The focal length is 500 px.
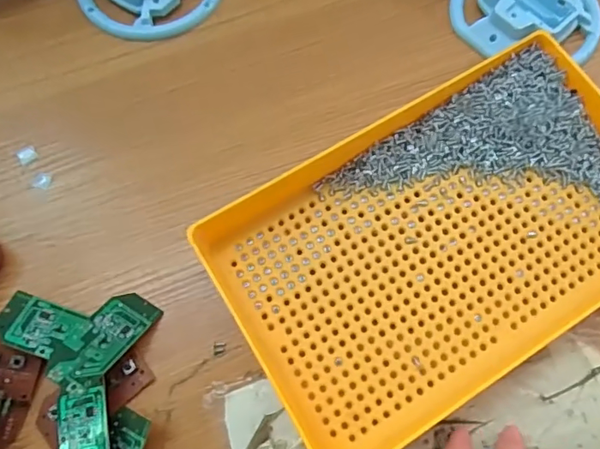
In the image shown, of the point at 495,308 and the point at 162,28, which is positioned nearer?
the point at 495,308

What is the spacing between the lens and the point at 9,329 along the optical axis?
0.917ft

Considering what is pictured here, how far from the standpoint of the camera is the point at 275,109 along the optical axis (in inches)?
13.29

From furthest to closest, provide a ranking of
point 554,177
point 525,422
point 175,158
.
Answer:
point 175,158 → point 554,177 → point 525,422

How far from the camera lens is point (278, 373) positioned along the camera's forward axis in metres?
0.268

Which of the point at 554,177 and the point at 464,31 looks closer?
the point at 554,177

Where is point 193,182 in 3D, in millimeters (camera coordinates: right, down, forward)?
(-67, -27, 327)

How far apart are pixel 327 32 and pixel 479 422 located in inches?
10.68

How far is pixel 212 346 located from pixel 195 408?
33 millimetres

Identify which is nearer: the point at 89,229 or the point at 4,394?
the point at 4,394

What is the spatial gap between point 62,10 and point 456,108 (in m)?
0.287

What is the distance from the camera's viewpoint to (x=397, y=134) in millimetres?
298

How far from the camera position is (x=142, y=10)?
13.91 inches

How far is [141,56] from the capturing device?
0.357 meters

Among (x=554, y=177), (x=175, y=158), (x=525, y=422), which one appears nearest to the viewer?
(x=525, y=422)

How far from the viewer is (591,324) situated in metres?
0.279

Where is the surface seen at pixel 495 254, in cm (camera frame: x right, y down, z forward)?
(11.2, 1.7, 28.1)

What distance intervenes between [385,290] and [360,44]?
181 mm

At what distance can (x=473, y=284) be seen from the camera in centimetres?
27.5

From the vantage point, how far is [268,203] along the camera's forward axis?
300 mm

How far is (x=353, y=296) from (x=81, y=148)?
0.658ft

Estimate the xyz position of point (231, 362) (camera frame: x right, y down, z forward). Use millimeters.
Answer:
(-37, 77, 284)

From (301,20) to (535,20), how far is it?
0.160 m
